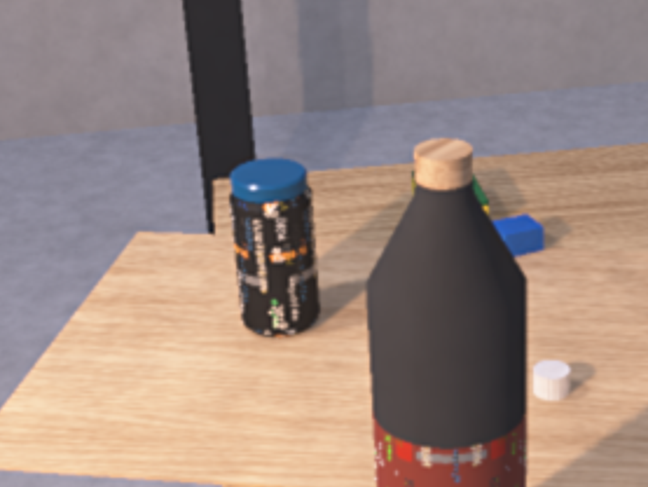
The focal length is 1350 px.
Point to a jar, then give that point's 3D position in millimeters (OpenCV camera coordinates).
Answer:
(274, 247), at (-39, 3, 1109)

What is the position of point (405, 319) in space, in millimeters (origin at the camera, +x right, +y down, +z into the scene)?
(43, 39, 699)

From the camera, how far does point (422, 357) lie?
0.704 metres

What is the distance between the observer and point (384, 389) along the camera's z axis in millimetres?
732

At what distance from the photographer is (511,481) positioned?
2.463ft

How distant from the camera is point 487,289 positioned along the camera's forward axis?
0.696 metres

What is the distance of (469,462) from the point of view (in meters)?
0.730

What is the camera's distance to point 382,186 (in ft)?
4.699

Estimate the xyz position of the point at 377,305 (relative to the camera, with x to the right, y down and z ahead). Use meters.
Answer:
(0.029, 0.033, 0.713)

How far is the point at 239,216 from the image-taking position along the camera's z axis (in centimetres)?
110.9

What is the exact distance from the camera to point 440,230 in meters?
0.693

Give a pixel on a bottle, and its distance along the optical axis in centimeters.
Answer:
(450,420), 71.7 centimeters
